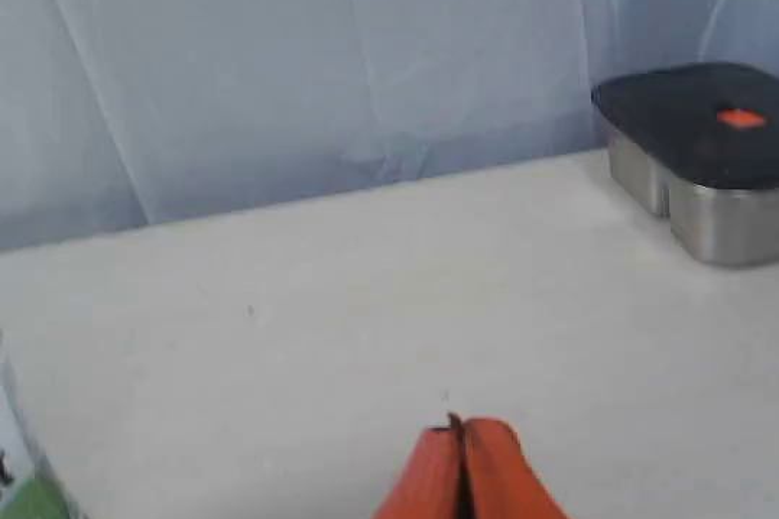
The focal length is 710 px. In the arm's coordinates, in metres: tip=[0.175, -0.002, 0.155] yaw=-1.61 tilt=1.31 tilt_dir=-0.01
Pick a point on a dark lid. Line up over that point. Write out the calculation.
Dark lid: pixel (745, 159)
Where the gripper would land: below the image
Offset right in the image ≈ 0.182 m
Offset up in the image ≈ 0.361 m
Image right, in the arm's axes = (cos(yaw), sin(yaw)) = (cos(-1.61), sin(-1.61)) = (-0.039, -0.999)
Image up, in the arm's axes = (-sin(yaw), cos(yaw)) = (0.999, -0.039)
Move = offset right × image right + offset up × image up = 0.182 × (-0.039, -0.999) + 0.361 × (0.999, -0.039) = (0.354, -0.196) m
New position = tip + move = (0.175, -0.002) + (0.354, -0.196) = (0.529, -0.198) m
Length of the move = √(0.354² + (-0.196)²) = 0.405 m
Lined up before the move (within 0.02 m)? 0.405 ≥ 0.02, so no
